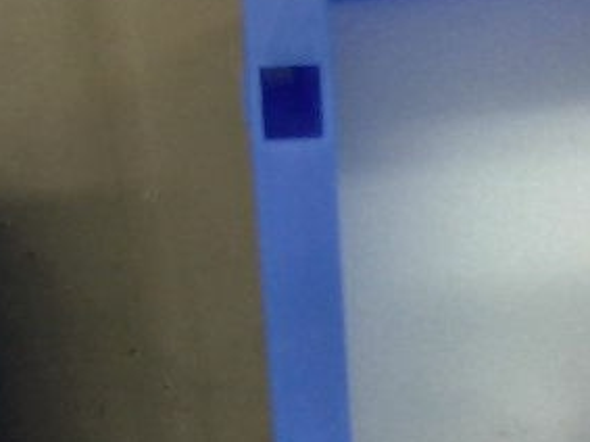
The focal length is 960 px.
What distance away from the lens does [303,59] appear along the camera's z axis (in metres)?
0.129

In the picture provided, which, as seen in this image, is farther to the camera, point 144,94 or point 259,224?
point 144,94

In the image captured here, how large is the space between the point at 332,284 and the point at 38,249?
155 millimetres

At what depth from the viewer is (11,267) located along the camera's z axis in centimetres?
27.2

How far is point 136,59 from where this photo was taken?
0.260 metres

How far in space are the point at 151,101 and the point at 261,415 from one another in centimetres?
9.8

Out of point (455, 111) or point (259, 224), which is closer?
point (259, 224)

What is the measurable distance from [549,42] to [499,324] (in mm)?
73

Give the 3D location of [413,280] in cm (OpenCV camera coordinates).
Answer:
(3.1, 1.5, 24.9)

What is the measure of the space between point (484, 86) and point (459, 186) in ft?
0.084

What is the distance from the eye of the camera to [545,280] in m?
0.251

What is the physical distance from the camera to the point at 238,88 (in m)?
0.263

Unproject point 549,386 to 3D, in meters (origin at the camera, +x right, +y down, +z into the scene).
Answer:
(0.067, 0.044, 0.258)

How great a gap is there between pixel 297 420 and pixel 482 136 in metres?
0.121

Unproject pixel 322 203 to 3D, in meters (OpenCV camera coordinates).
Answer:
(0.004, -0.002, 0.134)

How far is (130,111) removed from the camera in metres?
0.263

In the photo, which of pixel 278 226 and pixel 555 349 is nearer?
pixel 278 226

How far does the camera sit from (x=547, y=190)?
0.245 meters

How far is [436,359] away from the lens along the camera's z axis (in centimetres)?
25.4

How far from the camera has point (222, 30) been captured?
0.259 m

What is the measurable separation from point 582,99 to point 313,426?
0.134 metres
